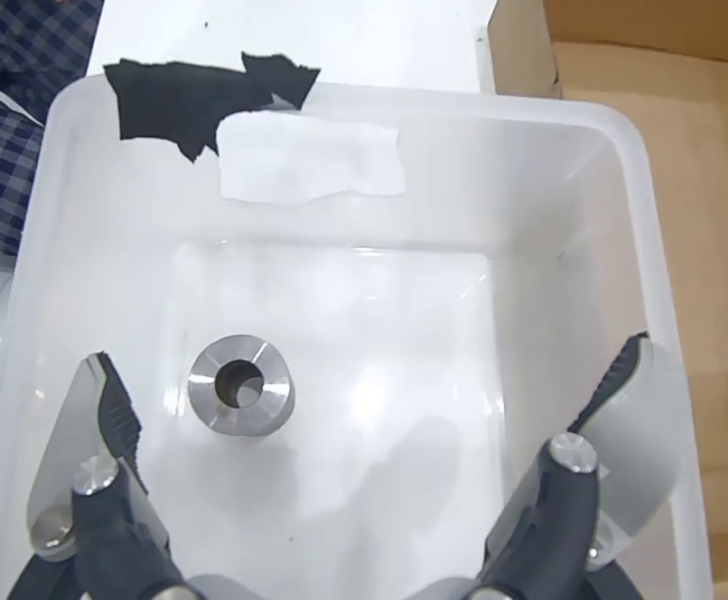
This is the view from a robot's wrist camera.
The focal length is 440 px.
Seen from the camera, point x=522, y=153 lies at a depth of 17 cm.
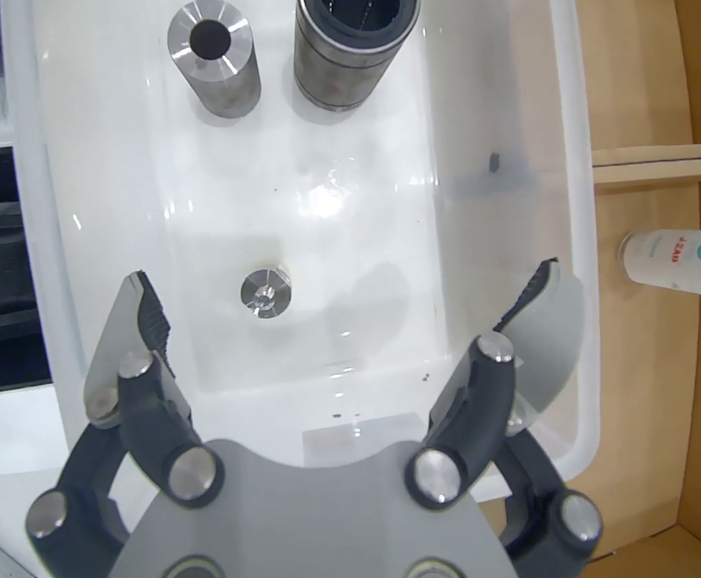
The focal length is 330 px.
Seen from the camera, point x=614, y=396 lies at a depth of 26 cm.
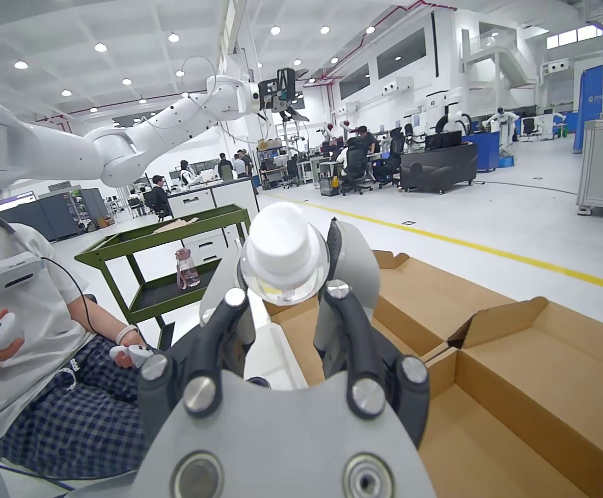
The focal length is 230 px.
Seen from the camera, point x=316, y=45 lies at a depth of 534 cm.
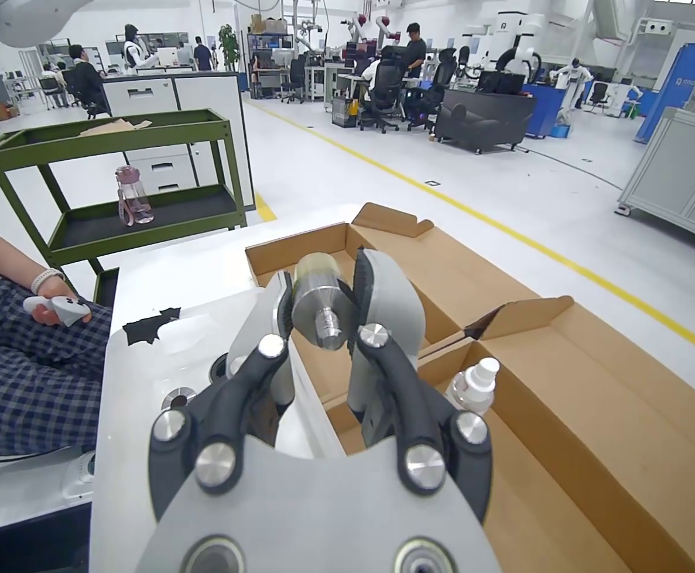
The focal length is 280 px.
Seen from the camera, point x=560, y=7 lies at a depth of 419 cm.
